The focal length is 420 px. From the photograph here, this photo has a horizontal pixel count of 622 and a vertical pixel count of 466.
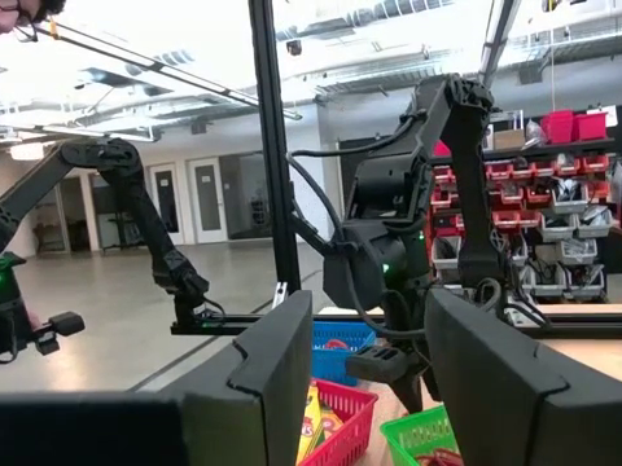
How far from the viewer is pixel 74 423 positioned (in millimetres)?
36

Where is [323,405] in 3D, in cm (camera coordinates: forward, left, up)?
(46.7, -1.4, -19.3)

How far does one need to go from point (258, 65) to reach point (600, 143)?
184.8 centimetres

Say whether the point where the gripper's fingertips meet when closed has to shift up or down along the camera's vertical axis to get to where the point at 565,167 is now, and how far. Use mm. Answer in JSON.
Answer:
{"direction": "up", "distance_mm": 334}

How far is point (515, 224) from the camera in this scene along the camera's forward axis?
211.7 cm

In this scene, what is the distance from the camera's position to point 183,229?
5.340 meters

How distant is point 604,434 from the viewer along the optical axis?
0.045 metres

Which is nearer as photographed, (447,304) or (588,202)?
(447,304)

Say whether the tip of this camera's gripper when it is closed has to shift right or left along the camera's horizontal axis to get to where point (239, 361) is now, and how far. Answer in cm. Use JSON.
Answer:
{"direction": "left", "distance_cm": 2.6}

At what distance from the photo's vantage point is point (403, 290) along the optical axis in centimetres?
42.0

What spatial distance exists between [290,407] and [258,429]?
22 mm

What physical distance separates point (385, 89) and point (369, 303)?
5.025 metres

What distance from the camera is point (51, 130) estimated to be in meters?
4.913

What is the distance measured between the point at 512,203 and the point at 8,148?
17.564 feet

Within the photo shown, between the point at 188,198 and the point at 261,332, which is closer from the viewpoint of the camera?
the point at 261,332

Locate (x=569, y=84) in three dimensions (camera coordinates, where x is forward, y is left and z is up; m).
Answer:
(4.237, -2.678, 1.536)

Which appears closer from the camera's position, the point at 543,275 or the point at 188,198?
the point at 543,275

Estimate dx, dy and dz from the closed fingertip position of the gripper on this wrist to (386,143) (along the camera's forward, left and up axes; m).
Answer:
(0.340, -0.067, 0.115)

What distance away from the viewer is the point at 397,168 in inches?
15.92

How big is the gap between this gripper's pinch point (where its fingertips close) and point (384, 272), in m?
0.262

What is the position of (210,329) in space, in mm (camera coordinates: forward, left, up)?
(879, 207, -200)

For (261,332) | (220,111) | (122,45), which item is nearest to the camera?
(261,332)

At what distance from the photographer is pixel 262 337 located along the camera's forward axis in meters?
0.077

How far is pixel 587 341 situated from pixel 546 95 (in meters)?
4.526

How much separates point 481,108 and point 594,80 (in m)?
4.661

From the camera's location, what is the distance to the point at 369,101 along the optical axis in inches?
197.76

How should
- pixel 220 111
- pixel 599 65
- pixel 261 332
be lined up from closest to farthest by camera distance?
pixel 261 332 < pixel 599 65 < pixel 220 111
